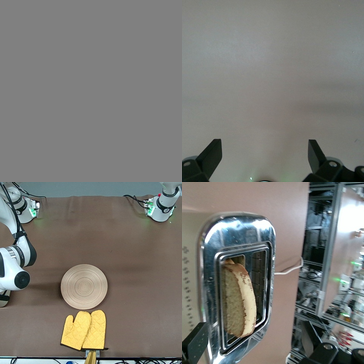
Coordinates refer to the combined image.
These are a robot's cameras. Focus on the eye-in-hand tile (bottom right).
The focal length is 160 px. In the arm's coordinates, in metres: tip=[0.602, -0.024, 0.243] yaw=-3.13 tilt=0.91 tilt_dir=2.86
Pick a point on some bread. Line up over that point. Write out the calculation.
Bread: pixel (238, 302)
Where the gripper would land: (217, 302)
Gap right in the image ≈ 0.020 m
Gap up in the image ≈ -0.002 m
Image right, in the arm's axes = (cos(yaw), sin(yaw)) = (cos(-3.13), sin(-3.13)) = (-1.000, -0.012)
Image up, in the arm's axes = (-sin(yaw), cos(yaw)) = (0.012, -1.000)
Move = gap right · image right + gap up · image up = 0.020 · (-1.000, -0.012) + (-0.002) · (0.012, -1.000) = (-0.020, 0.002) m
New position = tip + move = (0.602, -0.024) + (-0.020, 0.002) = (0.582, -0.022) m
Length of the move = √((-0.020)² + 0.002²) = 0.02010 m
Already lined up (within 0.02 m)? 0.02010 ≥ 0.02, so no
